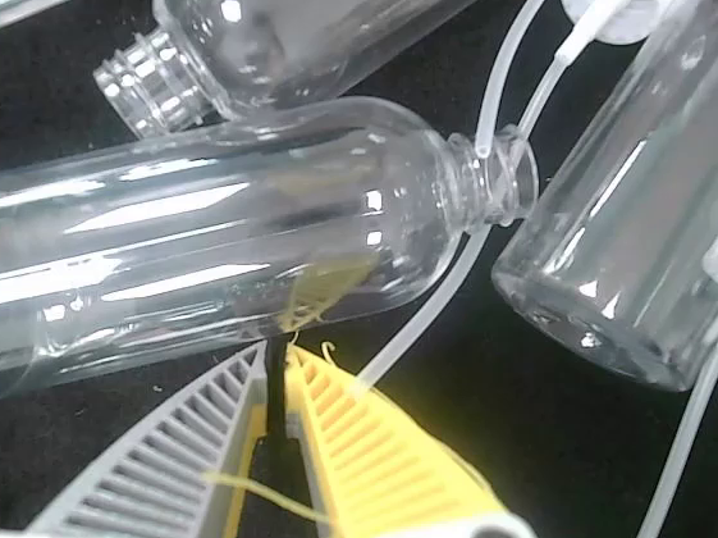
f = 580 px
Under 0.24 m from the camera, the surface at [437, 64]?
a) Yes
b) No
a
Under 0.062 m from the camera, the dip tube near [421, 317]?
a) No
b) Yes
a
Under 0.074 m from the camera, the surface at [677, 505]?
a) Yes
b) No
b
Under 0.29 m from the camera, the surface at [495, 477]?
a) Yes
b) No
a
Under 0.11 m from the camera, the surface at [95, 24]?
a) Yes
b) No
b
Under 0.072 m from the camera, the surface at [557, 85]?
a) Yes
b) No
b
